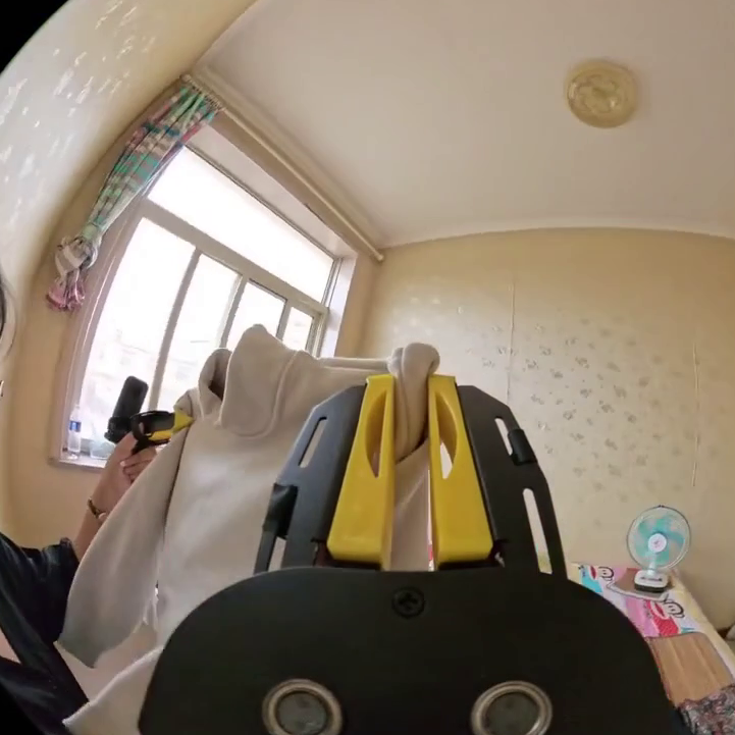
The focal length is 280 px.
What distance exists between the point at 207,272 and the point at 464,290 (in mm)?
1942

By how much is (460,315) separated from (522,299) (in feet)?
1.676

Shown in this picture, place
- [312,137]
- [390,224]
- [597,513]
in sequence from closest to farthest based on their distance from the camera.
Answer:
[597,513] → [312,137] → [390,224]

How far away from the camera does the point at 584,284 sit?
164.1cm

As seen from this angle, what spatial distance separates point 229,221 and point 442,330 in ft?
6.082

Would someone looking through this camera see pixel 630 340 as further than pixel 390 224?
No

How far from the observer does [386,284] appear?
2.703 meters

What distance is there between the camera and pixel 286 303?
2293mm

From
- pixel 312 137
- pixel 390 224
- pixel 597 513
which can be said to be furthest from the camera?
pixel 390 224

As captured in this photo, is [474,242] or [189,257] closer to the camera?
[189,257]

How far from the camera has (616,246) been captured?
1.526 meters

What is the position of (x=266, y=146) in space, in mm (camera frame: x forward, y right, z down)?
(1643, -766, -1558)

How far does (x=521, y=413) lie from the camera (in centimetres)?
172.7

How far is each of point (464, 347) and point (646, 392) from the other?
1.367m

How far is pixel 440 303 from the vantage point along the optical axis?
2316 millimetres

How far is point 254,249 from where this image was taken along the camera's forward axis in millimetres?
2044

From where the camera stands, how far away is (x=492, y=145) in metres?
1.448

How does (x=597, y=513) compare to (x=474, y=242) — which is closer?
(x=597, y=513)

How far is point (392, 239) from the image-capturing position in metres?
2.702

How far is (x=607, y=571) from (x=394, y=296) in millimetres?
2725

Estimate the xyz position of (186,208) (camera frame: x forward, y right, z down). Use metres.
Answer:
(1.582, -1.256, -1.069)

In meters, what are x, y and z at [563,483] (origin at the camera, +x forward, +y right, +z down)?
(1.434, 1.228, 0.736)

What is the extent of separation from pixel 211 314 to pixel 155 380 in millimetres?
570
